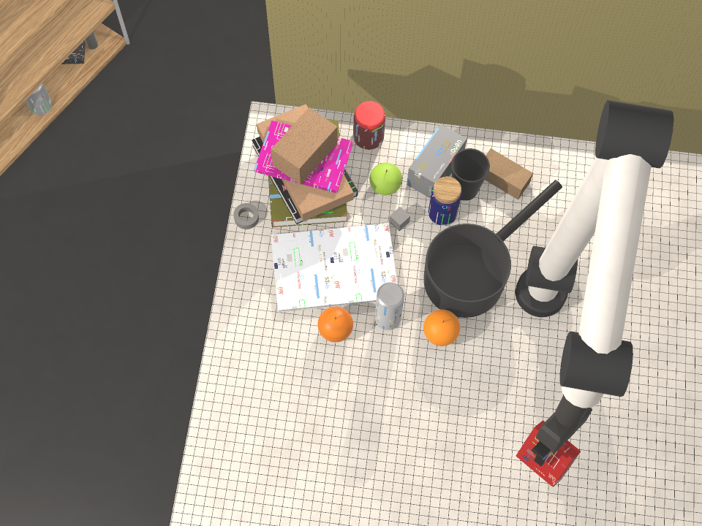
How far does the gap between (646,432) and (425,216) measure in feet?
2.049

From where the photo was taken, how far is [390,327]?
7.264 ft

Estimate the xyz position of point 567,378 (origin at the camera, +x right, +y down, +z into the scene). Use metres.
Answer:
(0.300, 0.161, 1.529)

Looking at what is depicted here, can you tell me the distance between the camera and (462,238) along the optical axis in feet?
7.469

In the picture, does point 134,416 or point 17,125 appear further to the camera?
point 17,125

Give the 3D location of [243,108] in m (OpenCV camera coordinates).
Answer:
(-0.314, -0.453, 3.232)

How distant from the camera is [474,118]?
2.886m

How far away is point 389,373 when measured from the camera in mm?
2194

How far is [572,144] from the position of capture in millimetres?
2403

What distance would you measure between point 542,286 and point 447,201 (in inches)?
10.26

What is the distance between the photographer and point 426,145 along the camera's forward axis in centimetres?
231.2

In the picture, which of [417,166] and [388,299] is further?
[417,166]

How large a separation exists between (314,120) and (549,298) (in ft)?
1.948

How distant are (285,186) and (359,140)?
198 mm

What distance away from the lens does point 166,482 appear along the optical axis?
2.799 meters

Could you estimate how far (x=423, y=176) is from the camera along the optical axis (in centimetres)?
228.3

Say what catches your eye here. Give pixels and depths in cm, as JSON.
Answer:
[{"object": "cup", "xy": [469, 170], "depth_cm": 233.7}, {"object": "pot", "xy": [474, 262], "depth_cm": 228.6}]
